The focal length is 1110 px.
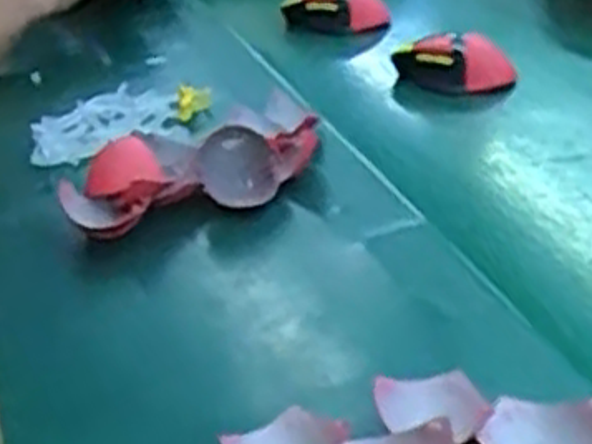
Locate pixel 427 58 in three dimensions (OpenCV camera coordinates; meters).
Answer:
(0.115, -0.143, 0.966)

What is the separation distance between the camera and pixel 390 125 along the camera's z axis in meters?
0.977

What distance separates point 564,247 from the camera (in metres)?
0.705

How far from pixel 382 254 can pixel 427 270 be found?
0.041 m

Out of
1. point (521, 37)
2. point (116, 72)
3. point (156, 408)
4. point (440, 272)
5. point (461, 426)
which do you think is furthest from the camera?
point (521, 37)

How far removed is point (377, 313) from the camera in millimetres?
650

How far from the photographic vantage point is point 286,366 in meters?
0.625

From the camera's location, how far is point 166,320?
0.679 metres

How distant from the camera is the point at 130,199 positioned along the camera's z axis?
763 millimetres

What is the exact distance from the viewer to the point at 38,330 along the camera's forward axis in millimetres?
698

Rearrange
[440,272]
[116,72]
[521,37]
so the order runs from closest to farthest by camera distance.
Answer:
[440,272] < [116,72] < [521,37]

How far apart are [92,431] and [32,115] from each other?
448mm

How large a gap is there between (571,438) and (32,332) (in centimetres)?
34.2

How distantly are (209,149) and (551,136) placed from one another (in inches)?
10.41

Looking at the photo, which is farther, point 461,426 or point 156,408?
point 156,408

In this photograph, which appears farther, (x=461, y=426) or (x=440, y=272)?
(x=440, y=272)

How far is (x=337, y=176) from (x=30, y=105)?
34.6cm

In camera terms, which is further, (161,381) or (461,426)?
(161,381)

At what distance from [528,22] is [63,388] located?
0.783 meters

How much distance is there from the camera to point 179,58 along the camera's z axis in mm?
1086

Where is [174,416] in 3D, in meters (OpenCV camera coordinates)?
(-0.064, 0.103, 0.589)

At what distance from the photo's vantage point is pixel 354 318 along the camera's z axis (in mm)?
651

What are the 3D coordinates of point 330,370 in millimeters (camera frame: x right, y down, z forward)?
(19, 83, 619)
